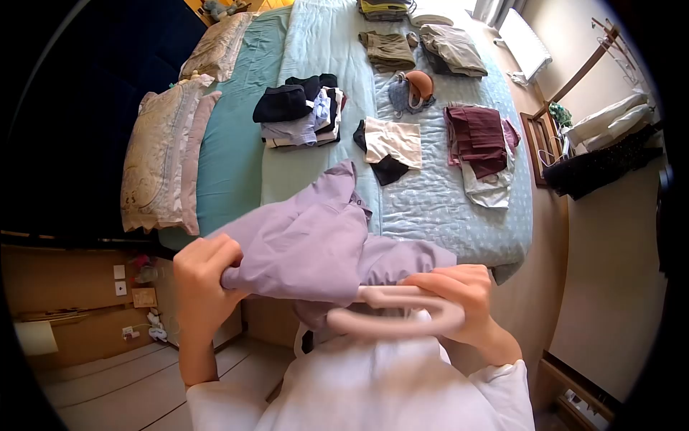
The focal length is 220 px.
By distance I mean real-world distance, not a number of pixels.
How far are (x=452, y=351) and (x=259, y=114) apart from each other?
2.982 feet

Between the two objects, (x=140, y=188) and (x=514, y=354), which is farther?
(x=140, y=188)

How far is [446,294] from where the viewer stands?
164 millimetres

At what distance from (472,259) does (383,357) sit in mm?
637

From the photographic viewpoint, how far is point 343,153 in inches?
31.42

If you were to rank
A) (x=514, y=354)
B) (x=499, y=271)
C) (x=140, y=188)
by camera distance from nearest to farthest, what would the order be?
(x=514, y=354)
(x=140, y=188)
(x=499, y=271)

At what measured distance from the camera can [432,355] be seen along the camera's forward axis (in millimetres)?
233

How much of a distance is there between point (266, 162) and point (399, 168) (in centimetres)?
51.5

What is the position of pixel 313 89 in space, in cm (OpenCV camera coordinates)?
(-7.9, -46.6, 68.7)

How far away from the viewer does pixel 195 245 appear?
0.19m

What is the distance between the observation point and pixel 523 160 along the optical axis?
0.67 m

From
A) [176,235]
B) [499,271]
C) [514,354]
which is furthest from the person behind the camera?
[176,235]

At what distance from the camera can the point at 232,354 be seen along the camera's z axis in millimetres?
1138

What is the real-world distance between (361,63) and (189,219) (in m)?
1.04

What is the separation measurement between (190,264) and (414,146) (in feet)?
2.55

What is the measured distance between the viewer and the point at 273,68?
910 mm

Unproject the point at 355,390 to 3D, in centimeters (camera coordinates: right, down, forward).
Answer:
(2.4, 20.3, 20.8)

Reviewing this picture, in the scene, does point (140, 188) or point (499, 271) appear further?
point (499, 271)

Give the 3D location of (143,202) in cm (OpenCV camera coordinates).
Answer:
(-77.8, -7.5, 64.2)

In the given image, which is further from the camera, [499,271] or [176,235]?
[176,235]

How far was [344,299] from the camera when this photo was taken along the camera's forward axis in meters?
0.17

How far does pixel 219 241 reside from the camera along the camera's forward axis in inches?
7.59

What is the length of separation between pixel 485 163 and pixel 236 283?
85.3 centimetres
